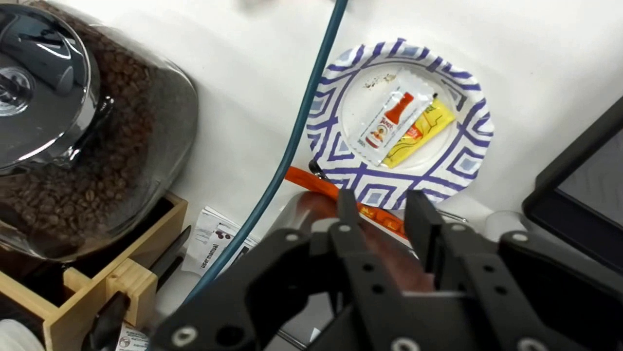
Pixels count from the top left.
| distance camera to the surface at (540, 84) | 10.6 in |
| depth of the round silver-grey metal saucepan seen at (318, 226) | No round silver-grey metal saucepan visible |
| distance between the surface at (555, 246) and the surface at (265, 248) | 3.7 in |
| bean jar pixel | (126, 161) |
